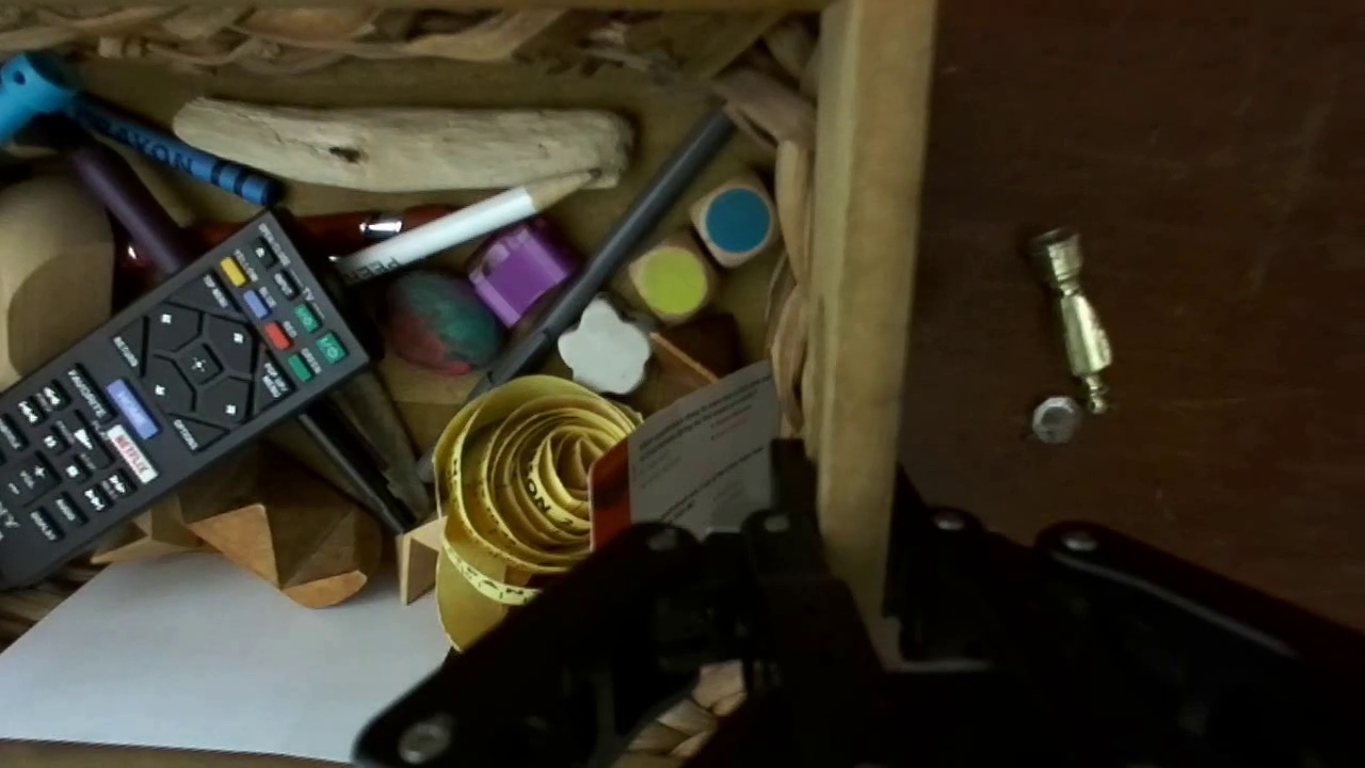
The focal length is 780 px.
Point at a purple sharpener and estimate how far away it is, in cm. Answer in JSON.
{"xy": [523, 267], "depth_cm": 21.1}
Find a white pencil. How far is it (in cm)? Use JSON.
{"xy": [458, 228], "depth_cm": 20.6}
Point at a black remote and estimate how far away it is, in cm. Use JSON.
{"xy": [171, 396], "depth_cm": 20.9}
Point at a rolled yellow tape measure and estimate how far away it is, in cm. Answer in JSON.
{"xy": [533, 481], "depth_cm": 21.2}
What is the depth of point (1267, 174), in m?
0.20
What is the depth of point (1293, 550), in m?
0.23
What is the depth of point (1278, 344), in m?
0.21
